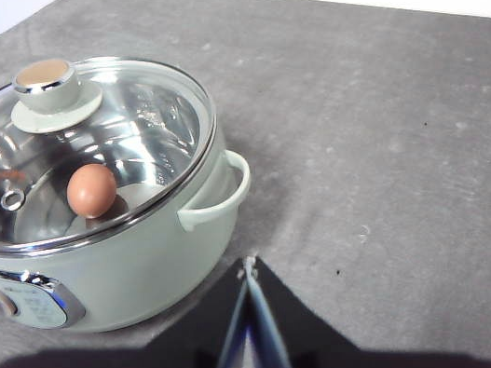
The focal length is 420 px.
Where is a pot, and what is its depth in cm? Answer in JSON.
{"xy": [130, 263], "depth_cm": 30.3}
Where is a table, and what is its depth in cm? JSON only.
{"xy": [428, 151], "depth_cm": 47.9}
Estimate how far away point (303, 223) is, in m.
0.433
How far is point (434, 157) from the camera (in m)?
0.471
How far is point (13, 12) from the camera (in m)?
1.195
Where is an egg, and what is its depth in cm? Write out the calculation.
Position in the image: (93, 191)
Edges: (91, 163), (91, 218)
Apparent size = 218 - 163 = 55 px
Real size: about 5.1 cm
Distance = focal length * real size / apparent size = 420 * 5.1 / 55 = 38.9 cm
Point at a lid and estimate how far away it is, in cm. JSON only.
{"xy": [130, 123], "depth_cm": 43.6}
